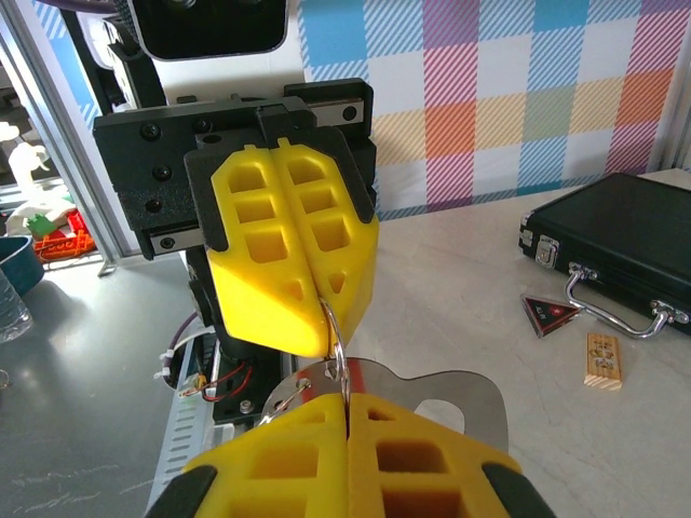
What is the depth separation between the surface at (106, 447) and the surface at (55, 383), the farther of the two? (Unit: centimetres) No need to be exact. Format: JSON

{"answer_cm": 8}

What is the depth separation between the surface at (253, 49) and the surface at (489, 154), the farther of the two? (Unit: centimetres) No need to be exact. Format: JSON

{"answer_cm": 61}

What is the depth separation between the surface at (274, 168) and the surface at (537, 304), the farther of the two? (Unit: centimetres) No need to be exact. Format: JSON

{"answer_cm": 36}

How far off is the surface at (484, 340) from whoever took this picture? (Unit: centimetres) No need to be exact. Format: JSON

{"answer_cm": 47}

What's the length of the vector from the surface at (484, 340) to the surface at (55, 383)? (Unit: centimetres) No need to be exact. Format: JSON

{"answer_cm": 50}

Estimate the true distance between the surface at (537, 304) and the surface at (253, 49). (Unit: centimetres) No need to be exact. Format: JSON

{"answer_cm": 45}

